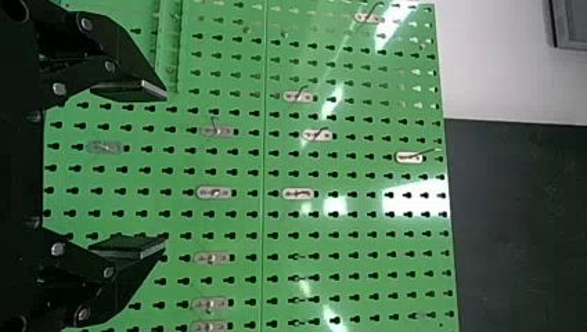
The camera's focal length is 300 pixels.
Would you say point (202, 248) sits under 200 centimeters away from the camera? yes
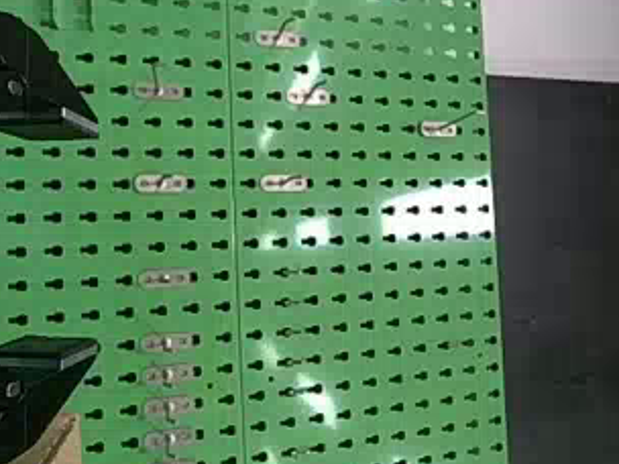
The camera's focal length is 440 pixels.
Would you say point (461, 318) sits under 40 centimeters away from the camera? no
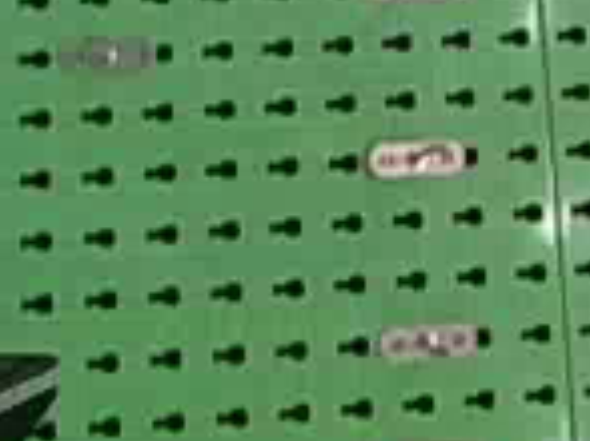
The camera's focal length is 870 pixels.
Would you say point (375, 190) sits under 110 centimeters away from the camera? yes
